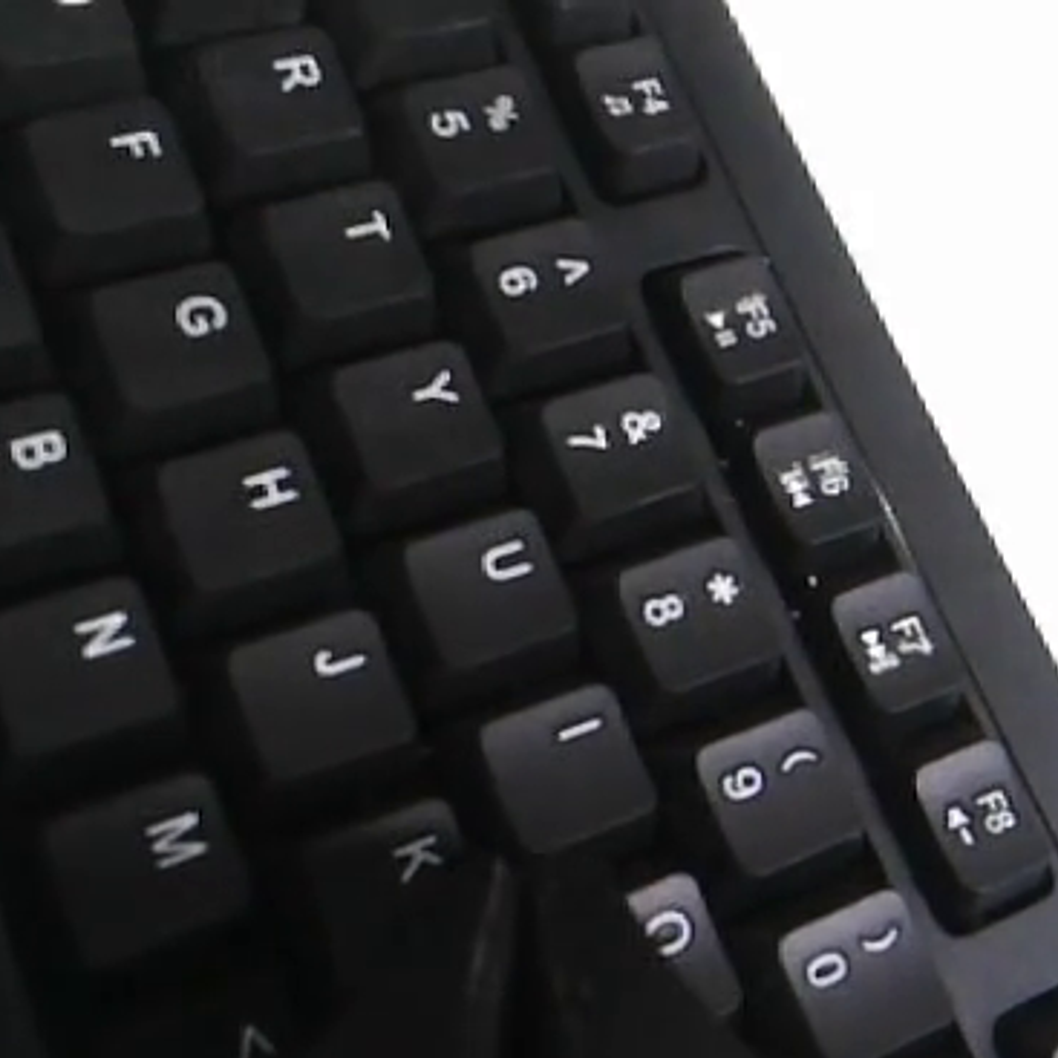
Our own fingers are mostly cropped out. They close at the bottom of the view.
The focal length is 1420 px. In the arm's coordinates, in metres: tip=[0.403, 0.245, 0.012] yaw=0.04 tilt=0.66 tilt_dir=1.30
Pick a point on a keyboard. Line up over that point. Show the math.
Keyboard: pixel (200, 318)
Where the gripper would land: (501, 1030)
Gap right in the picture ≈ -0.031 m
Gap up in the picture ≈ 0.066 m
Picture right, in the arm's axes = (cos(yaw), sin(yaw)) = (cos(0.04), sin(0.04)) = (0.999, 0.040)
Picture up, in the arm's axes = (-sin(yaw), cos(yaw)) = (-0.040, 0.999)
Move = gap right × picture right + gap up × picture up = -0.031 × (0.999, 0.040) + 0.066 × (-0.040, 0.999) = (-0.034, 0.065) m
Goal = tip + move = (0.403, 0.245) + (-0.034, 0.065) = (0.369, 0.310) m
Distance to move = √((-0.034)² + 0.065²) = 0.073 m
Lined up before moving (within 0.02 m)? 0.073 ≥ 0.02, so no
